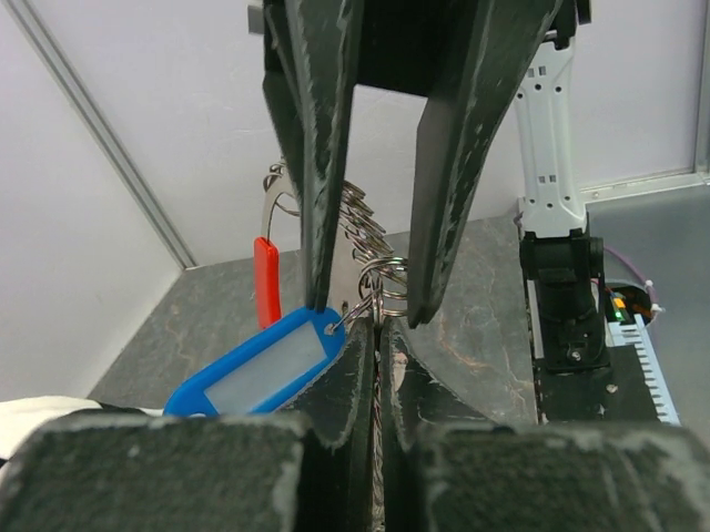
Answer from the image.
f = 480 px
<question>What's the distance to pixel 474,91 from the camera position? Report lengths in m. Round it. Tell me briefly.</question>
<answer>0.10 m.</answer>
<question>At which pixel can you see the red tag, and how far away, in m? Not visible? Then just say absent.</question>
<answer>266,279, 0.22 m</answer>
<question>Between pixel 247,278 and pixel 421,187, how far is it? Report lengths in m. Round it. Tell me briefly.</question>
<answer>Roughly 0.85 m in a straight line.</answer>
